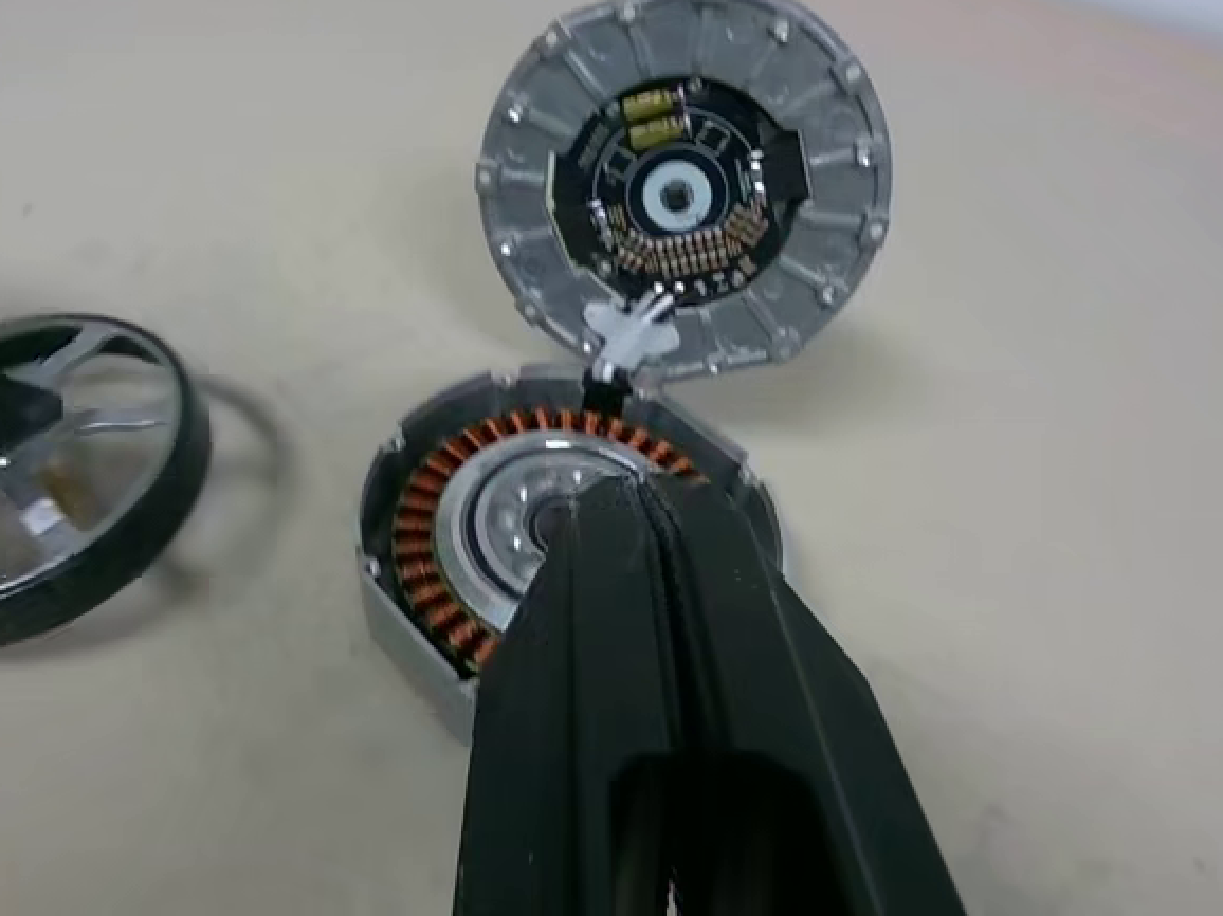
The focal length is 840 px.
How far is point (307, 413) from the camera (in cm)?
22.7
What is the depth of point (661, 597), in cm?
7.2
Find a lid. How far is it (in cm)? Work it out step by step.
Pixel: (686, 149)
Edges: (483, 212), (887, 140)
Apparent span = sqrt((887 - 483)^2 + (212 - 140)^2) = 410 px
Real span: about 9.0 cm
Depth = focal length * real span / apparent span = 840 * 9.0 / 410 = 18.4 cm
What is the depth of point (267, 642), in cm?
18.2
